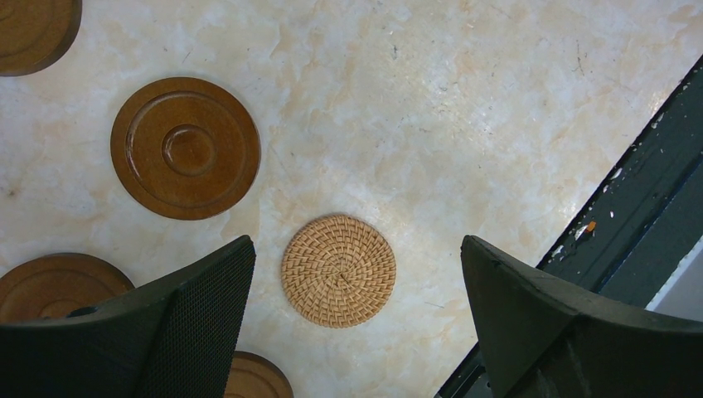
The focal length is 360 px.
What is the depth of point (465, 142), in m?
0.317
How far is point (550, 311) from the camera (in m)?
0.081
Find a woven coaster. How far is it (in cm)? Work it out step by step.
Position in the image: (338, 271)
Edges: (289, 242), (386, 302)
Size in the image = √((386 − 289)² + (302 − 242)²) = 114 px
Actual size ≈ 10.0 cm
Distance = focal length × actual size ÷ size in the image = 360 × 10.0 ÷ 114 = 31.6 cm
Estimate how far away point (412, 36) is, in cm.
30.0
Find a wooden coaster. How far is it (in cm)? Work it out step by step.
Position in the image: (186, 149)
Edges: (111, 148), (259, 148)
Size in the image = 259 − 111 = 148 px
Actual size ≈ 10.9 cm
Distance = focal length × actual size ÷ size in the image = 360 × 10.9 ÷ 148 = 26.5 cm
